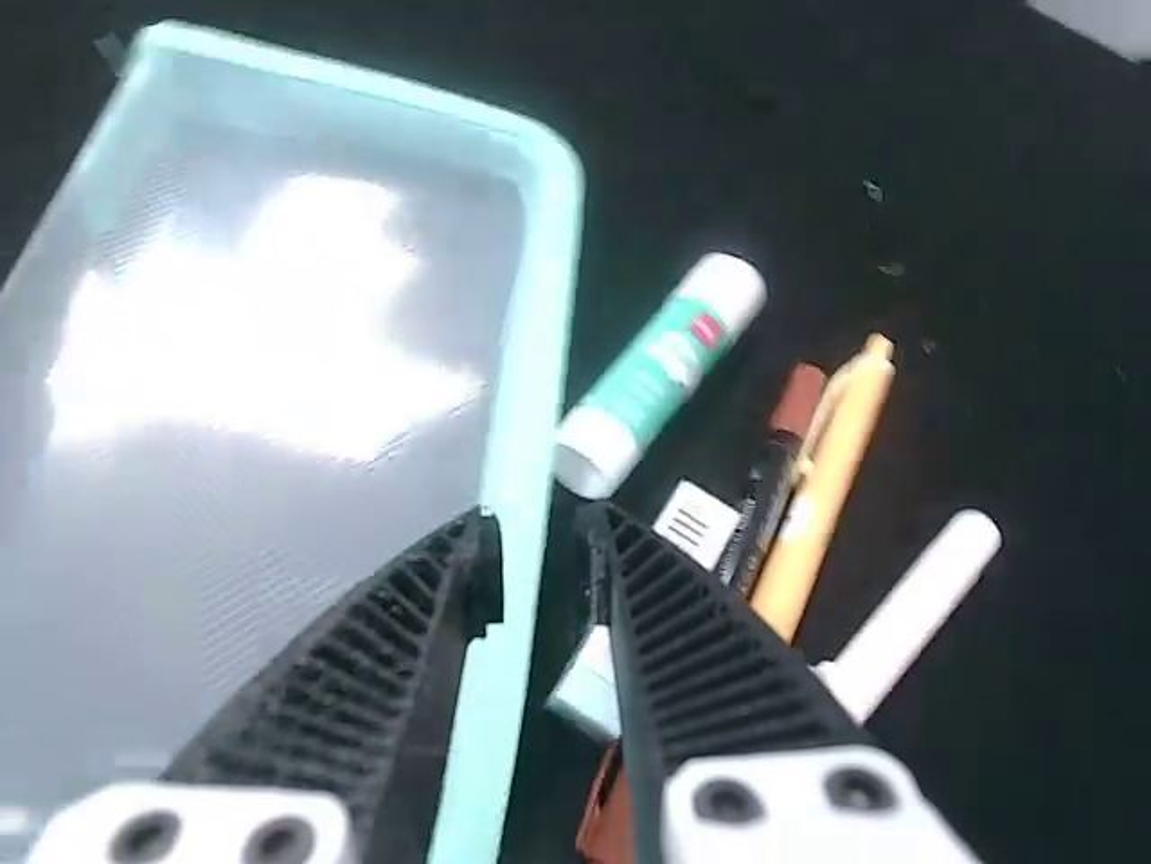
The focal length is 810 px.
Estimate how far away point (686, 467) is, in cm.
21.4
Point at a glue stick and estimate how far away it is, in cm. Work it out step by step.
Pixel: (621, 414)
Edge pixels: (625, 349), (686, 398)
Size in pixels = √((686 − 625)² + (398 − 349)²) = 78 px
Actual size ≈ 2.1 cm
Distance = focal length × actual size ÷ size in pixels = 810 × 2.1 ÷ 78 = 21.8 cm
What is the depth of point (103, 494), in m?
0.183
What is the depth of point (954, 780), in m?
0.187
